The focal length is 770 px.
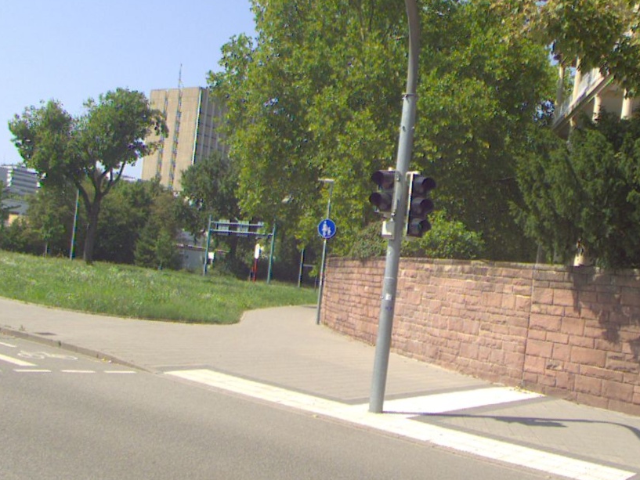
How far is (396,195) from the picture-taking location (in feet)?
34.0

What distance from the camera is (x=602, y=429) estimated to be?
1059 cm

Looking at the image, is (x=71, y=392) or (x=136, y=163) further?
(x=136, y=163)

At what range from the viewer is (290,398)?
35.1 ft

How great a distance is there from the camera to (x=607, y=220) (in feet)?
38.0

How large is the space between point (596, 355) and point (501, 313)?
2.43 metres

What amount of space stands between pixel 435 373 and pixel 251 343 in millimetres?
4154

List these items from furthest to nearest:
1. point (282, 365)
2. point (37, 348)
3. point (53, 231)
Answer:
1. point (53, 231)
2. point (282, 365)
3. point (37, 348)

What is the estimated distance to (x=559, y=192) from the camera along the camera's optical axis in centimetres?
1178

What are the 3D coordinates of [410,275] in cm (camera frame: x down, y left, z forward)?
(81, -217, 1822)

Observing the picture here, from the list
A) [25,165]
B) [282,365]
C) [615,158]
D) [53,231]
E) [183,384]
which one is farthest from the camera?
[53,231]

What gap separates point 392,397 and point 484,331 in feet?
14.4

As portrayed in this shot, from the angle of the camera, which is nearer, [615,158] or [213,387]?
[213,387]

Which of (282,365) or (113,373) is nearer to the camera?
(113,373)

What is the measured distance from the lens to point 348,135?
3220 centimetres

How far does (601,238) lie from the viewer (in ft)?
46.9

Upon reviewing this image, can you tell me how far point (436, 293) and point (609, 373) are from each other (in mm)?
5093

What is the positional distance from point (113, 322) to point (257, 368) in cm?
583

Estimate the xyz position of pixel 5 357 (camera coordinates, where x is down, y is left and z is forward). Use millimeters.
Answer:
(1658, 4557, 11497)

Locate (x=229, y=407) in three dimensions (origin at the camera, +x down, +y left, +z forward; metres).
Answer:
(1.98, 1.10, 9.47)

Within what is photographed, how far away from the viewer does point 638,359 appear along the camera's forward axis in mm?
12311

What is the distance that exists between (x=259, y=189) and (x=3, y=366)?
2312 centimetres

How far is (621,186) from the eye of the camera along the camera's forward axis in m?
11.2
